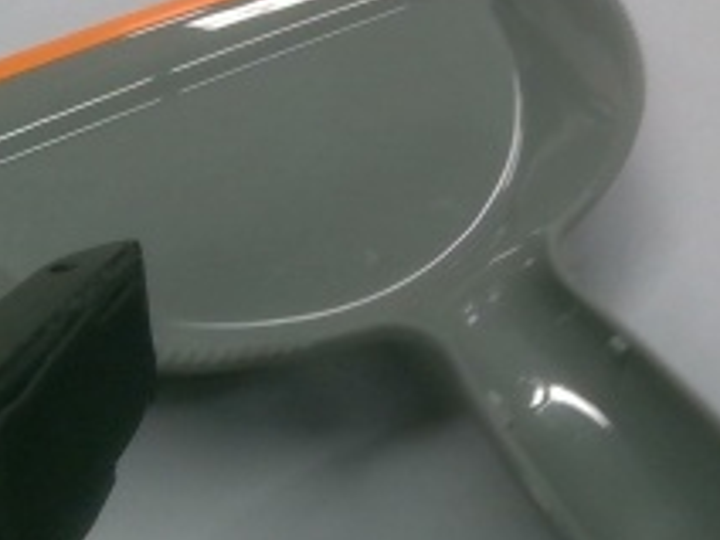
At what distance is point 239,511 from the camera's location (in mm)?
136

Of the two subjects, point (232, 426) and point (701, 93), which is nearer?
point (232, 426)

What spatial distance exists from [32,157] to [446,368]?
0.380 feet

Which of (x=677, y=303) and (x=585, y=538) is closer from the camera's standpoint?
(x=585, y=538)

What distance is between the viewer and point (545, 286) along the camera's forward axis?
157 mm

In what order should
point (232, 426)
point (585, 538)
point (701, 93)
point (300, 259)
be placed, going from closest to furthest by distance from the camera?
point (585, 538), point (232, 426), point (300, 259), point (701, 93)

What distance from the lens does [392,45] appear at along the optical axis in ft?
0.675

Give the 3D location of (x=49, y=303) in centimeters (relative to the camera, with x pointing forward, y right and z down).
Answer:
(7.5, -3.1, 0.3)

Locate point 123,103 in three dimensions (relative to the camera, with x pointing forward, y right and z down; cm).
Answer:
(19.5, -6.2, -4.4)

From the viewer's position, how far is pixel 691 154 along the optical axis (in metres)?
0.181

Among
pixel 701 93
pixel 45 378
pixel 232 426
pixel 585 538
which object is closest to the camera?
pixel 45 378

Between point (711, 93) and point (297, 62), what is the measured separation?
4.48 inches

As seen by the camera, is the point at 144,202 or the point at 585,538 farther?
the point at 144,202

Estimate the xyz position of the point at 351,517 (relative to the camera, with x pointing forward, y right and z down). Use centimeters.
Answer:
(13.4, -0.1, 4.4)

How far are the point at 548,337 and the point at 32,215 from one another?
12.1 cm

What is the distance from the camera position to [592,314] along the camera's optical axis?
5.96 inches

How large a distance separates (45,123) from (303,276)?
0.274 ft

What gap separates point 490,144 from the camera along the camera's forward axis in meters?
0.184

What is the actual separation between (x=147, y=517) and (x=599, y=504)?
81 millimetres

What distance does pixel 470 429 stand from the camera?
14.2 cm

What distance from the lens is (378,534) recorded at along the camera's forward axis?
13.2cm

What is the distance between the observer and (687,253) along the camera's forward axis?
0.164 m

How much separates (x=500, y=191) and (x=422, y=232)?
2.3 centimetres
